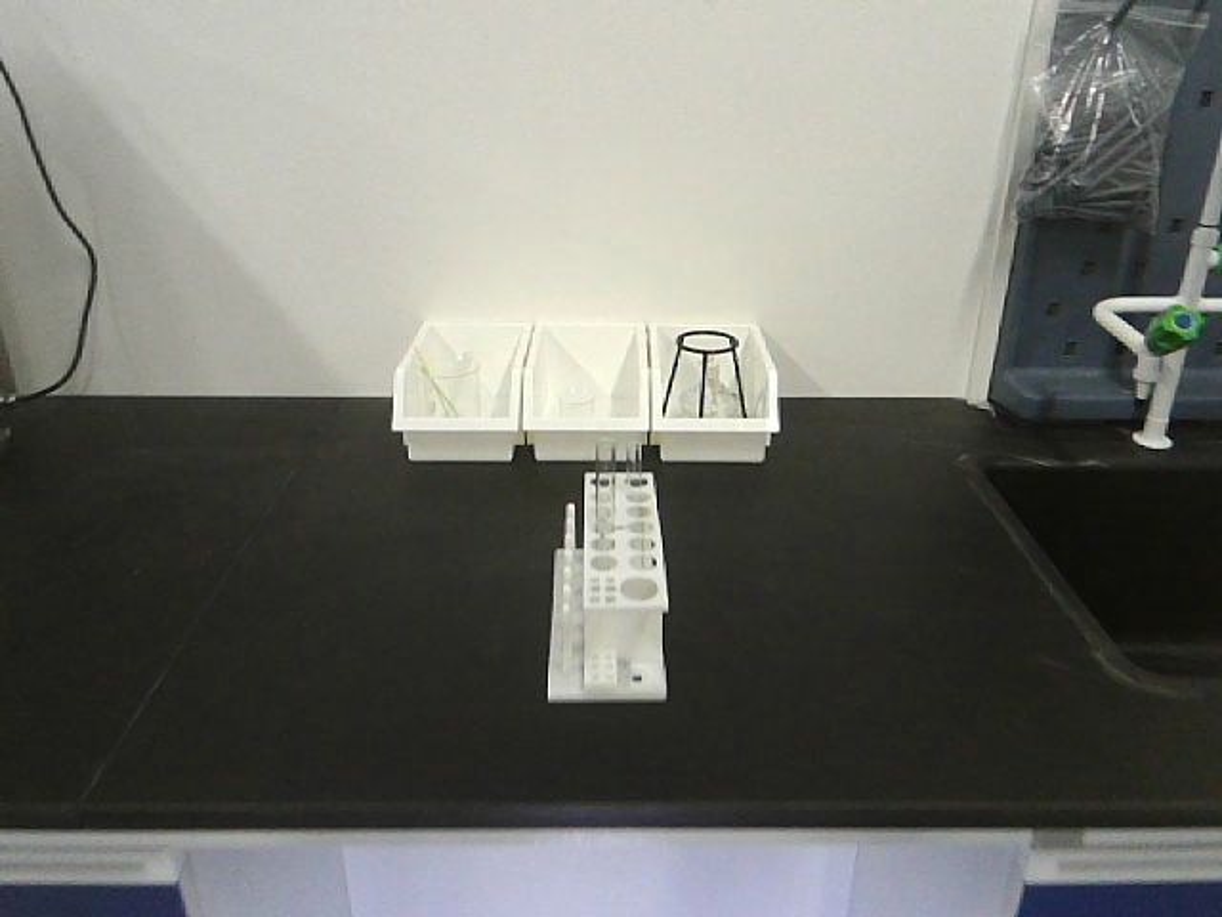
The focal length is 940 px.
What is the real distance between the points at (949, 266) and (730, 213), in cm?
31.1
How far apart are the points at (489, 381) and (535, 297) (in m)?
0.135
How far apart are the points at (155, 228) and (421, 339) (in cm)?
37.6
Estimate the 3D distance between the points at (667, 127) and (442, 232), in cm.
32.4
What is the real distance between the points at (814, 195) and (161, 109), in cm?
84.3
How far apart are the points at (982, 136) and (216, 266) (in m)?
1.023
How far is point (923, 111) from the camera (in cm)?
119.2
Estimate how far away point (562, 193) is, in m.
1.222
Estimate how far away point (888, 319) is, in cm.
129.3
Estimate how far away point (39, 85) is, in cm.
116.4
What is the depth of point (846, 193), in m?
1.224
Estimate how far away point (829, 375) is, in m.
1.319
